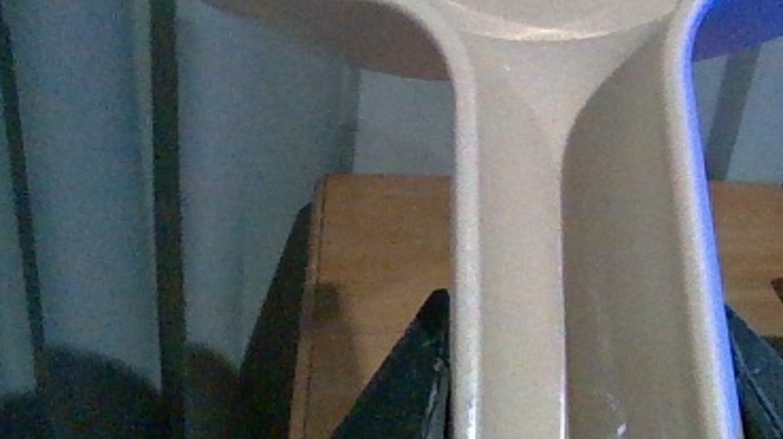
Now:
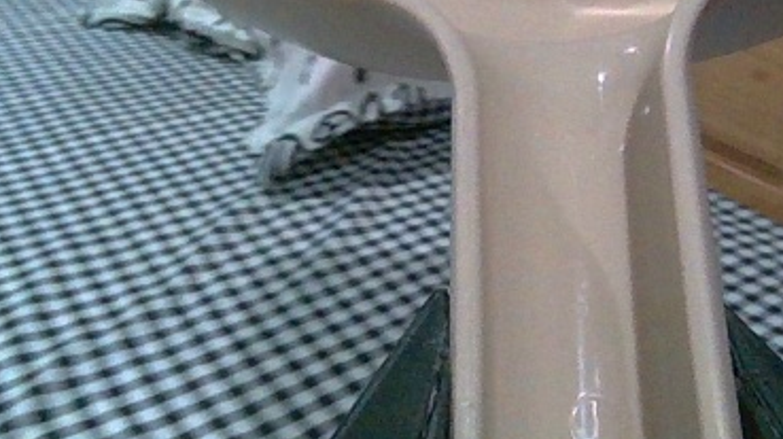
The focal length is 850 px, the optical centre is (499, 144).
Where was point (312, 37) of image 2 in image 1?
[311, 34]
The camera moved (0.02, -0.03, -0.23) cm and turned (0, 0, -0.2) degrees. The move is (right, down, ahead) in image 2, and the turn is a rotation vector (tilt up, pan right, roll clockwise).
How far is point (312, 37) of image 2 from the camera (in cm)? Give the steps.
Same point in image 1: (311, 34)
Lens distortion: small
Corrected for the turn = (311, 34) rotated by (0, 0, 0.2) degrees = (311, 33)
Shift in y = 33 - 37 = -4 px, too small to triangulate
Depth ~ 11.8 cm
